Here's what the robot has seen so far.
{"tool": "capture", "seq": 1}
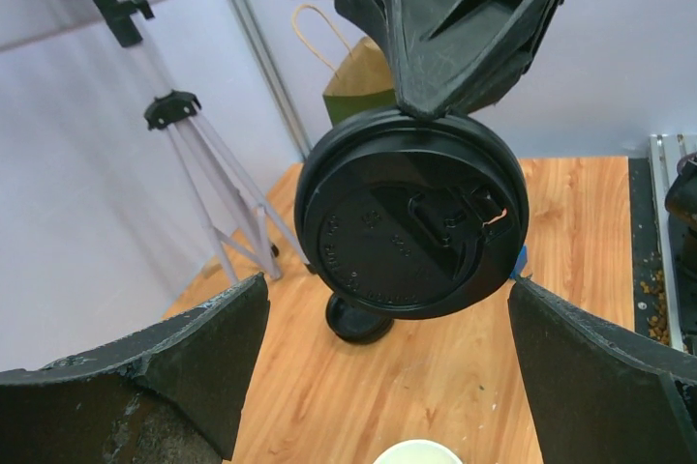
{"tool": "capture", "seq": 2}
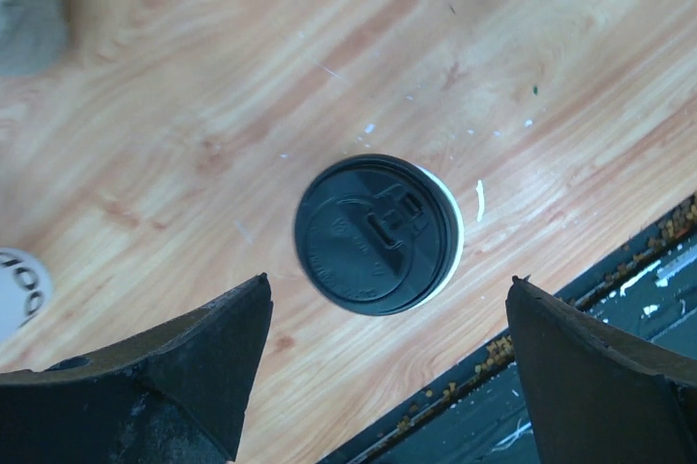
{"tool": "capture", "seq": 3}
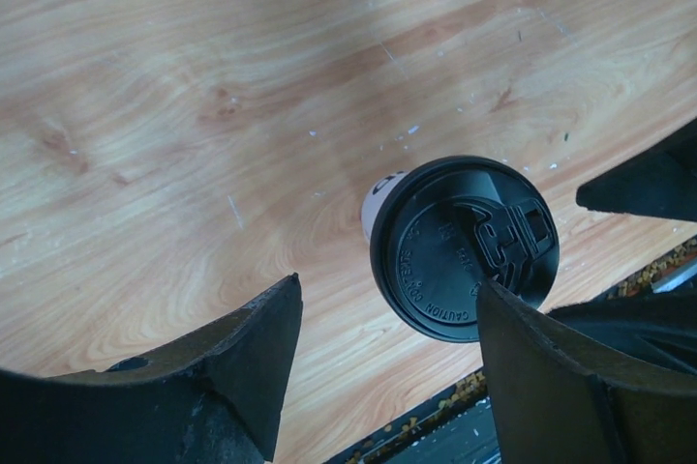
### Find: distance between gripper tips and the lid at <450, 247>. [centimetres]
4.8 centimetres

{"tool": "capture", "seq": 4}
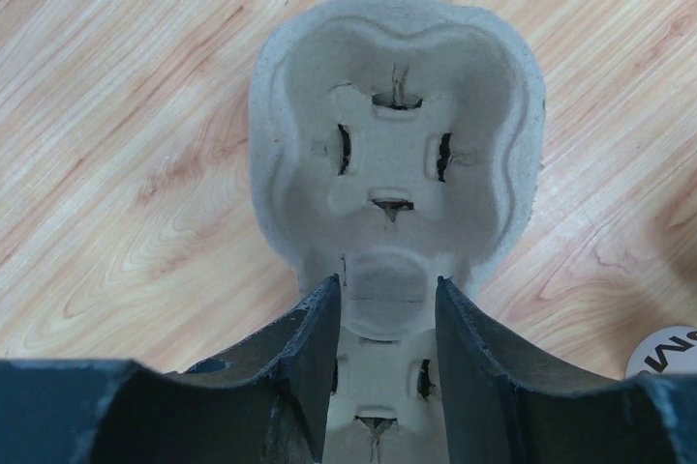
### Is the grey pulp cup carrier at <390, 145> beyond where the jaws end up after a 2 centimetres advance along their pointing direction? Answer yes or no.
yes

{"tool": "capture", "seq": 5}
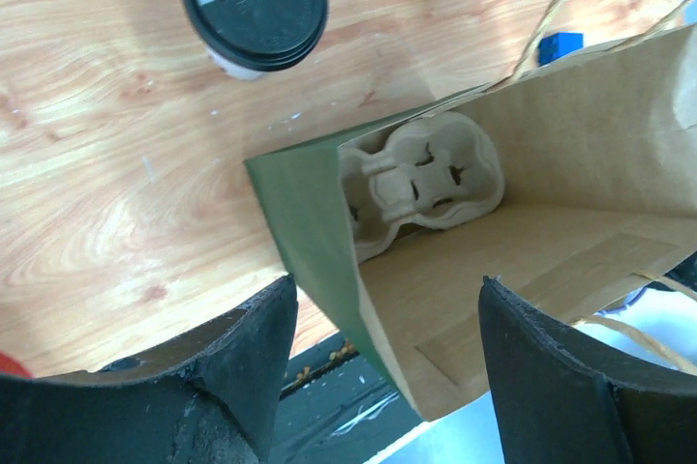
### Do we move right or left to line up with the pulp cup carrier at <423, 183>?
right

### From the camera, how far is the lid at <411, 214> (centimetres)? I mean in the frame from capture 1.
14.7 centimetres

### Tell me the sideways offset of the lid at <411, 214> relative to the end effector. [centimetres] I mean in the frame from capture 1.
right 0.8 centimetres

